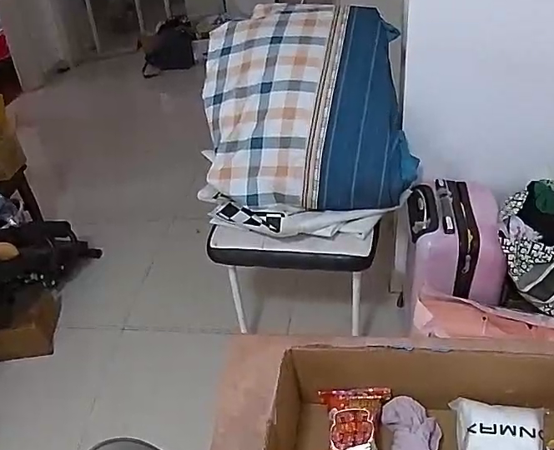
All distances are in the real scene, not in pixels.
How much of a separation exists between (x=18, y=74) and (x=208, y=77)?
3670 millimetres

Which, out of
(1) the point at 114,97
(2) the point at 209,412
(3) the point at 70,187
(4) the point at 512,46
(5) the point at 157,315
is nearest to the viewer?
(4) the point at 512,46

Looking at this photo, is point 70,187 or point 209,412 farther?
point 70,187

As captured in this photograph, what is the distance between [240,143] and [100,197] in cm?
141.1

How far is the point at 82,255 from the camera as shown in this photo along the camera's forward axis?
2.007 metres

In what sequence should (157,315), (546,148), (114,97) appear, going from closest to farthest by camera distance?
(546,148), (157,315), (114,97)

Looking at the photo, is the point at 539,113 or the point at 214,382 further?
the point at 214,382

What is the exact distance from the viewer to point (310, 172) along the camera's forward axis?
4.072 ft

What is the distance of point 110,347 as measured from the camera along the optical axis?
1.679 meters

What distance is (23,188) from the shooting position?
203.6 centimetres

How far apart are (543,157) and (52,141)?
2.939 metres

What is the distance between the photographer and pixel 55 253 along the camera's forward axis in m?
1.794

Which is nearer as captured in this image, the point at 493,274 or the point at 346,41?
the point at 493,274

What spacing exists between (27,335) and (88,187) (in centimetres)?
105.8

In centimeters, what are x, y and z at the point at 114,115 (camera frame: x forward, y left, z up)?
(324.0, 107.7, 76.4)

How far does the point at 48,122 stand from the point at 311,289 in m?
2.685

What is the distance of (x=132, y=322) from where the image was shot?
5.748 ft

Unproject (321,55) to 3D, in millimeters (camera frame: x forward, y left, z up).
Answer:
(1265, -96, 440)

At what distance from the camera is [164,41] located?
3.651m

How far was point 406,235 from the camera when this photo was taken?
52.77 inches

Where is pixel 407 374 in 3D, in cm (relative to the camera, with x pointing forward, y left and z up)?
(53.0, -14.3, -16.3)

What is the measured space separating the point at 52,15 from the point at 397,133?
3.977 metres

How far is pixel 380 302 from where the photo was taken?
5.392 feet
